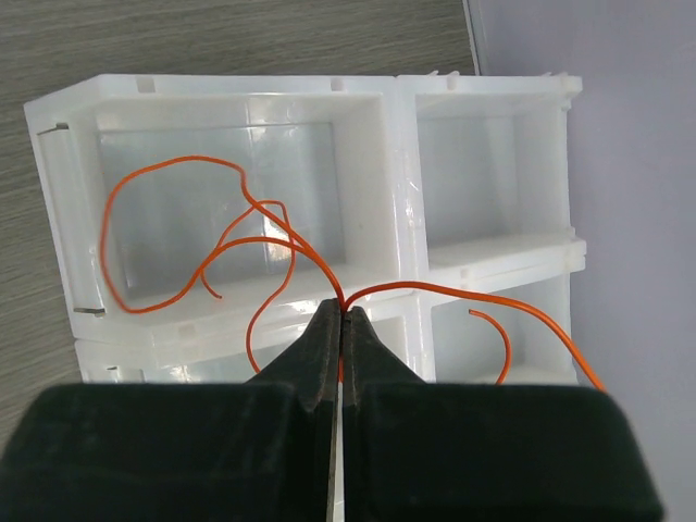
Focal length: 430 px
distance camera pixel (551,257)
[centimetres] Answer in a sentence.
It's roughly 28.2 cm from the lens.
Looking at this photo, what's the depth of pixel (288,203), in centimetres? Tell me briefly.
About 28.7 cm from the camera.
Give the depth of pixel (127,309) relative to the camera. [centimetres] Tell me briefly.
Roughly 22.3 cm from the viewpoint.
